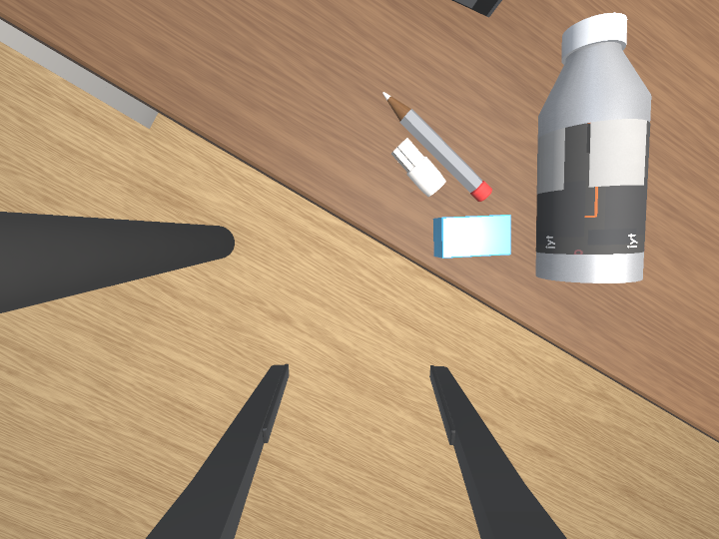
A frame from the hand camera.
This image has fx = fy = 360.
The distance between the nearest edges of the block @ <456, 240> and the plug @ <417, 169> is 1.4cm.
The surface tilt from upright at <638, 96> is 78 deg.
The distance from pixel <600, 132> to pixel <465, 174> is 6.8cm.
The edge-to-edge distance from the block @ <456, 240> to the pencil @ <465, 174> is 0.9cm.
